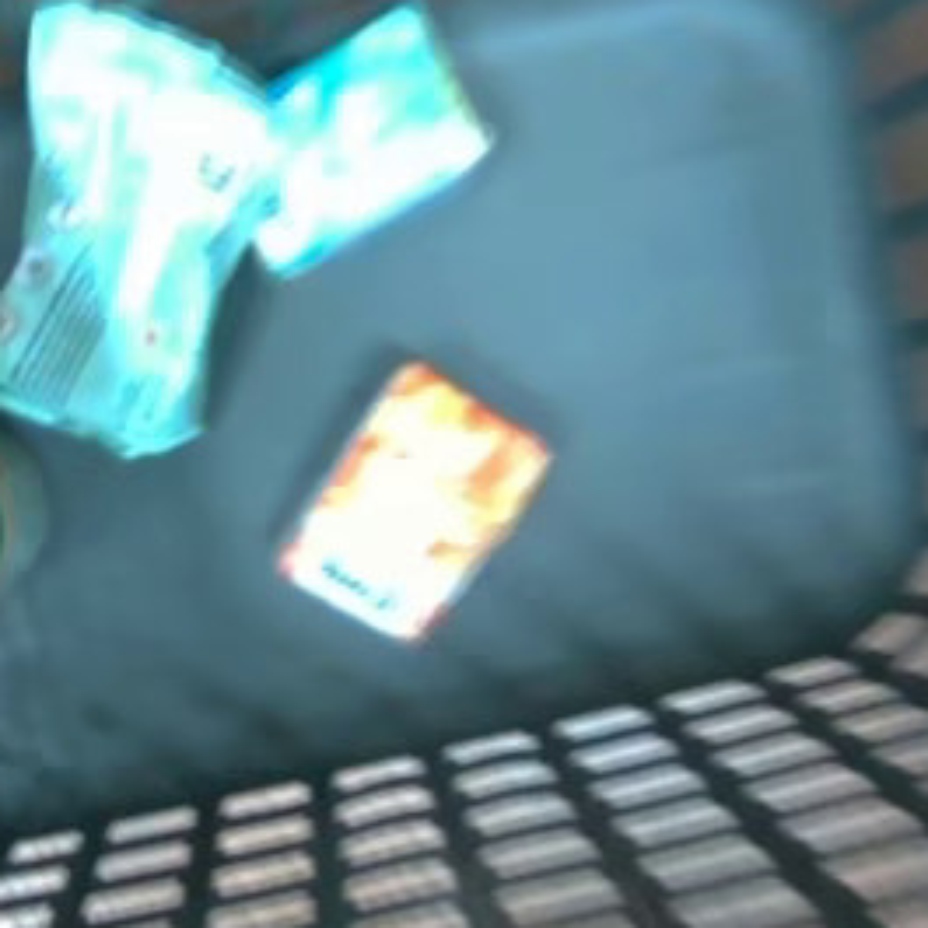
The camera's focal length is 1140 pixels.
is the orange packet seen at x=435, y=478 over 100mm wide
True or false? false
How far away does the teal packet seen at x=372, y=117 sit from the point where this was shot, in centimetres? 33.4cm
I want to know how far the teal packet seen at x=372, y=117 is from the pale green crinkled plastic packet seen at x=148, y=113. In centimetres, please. 6.5cm
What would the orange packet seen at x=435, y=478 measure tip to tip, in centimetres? 7.4cm
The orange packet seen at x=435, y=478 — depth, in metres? 0.341m
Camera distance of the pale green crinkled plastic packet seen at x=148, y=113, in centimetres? 31.7cm
